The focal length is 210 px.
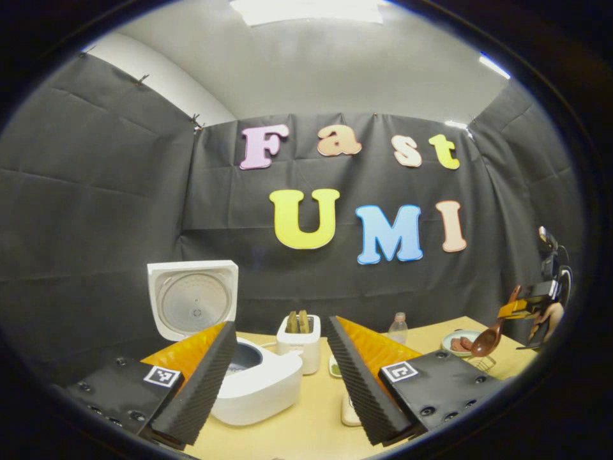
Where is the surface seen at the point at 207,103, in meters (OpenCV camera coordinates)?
(-1.307, -2.073, 2.110)

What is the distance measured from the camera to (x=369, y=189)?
3.253ft

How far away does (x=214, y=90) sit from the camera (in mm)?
2110

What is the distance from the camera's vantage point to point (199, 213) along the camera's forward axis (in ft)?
3.453

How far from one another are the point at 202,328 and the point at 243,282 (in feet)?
1.591

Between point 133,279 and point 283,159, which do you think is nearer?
point 133,279

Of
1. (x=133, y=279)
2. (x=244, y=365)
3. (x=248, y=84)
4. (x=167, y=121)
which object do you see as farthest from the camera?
(x=248, y=84)

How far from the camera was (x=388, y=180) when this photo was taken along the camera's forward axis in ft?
3.233

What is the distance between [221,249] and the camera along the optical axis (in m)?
1.000

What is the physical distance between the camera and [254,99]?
7.958ft

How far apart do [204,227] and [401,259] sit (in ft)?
3.488

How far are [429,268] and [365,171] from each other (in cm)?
65.3

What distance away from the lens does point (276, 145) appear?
1.111 m

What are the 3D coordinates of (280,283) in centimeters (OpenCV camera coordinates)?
(-12.6, 29.9, 96.7)

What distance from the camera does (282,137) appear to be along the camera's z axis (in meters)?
1.121

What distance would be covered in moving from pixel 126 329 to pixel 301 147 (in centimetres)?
142.3

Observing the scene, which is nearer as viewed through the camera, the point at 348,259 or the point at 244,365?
the point at 244,365

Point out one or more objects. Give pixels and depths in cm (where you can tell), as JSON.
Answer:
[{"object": "wooden spoon", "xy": [486, 342]}, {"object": "counter", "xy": [313, 428]}, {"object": "plate", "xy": [447, 345]}, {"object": "white toaster", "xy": [299, 345], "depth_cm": 50.4}, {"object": "rice cooker", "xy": [256, 383], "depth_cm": 26.0}]
